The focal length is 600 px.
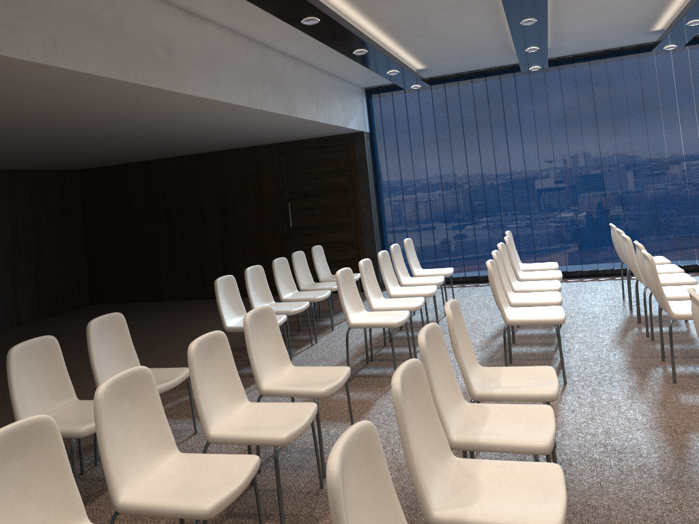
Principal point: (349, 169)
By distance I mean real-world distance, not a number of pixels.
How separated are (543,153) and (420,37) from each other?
10.2 feet

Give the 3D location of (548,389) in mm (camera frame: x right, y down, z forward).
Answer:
(1003, 1107, 3015)

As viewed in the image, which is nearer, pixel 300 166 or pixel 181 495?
pixel 181 495

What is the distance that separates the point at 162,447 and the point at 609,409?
2788 mm

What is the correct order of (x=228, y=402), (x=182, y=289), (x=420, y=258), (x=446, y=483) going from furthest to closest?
(x=182, y=289)
(x=420, y=258)
(x=228, y=402)
(x=446, y=483)

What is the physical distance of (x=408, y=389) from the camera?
2.27m

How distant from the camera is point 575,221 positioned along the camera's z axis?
846cm

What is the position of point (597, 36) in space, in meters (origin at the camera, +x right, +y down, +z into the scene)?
(3.07, -1.65, 7.39)

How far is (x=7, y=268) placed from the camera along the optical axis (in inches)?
365

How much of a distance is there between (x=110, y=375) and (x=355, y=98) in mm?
5780

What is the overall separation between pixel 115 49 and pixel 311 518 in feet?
9.93

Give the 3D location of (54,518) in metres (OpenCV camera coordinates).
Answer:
(-1.03, 1.22, 2.09)

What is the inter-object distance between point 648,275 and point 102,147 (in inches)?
252

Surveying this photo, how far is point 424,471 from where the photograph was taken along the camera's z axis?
2169mm

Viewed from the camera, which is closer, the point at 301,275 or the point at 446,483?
the point at 446,483

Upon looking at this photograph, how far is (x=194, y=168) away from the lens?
10.1 metres

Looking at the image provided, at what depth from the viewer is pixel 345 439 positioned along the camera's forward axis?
5.39ft

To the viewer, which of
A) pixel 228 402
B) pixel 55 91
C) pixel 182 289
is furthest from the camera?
pixel 182 289

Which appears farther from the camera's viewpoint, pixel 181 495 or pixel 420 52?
pixel 420 52

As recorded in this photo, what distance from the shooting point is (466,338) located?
347 cm

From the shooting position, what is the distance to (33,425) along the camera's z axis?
2.11m

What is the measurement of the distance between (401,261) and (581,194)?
121 inches

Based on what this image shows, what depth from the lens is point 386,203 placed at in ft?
30.6
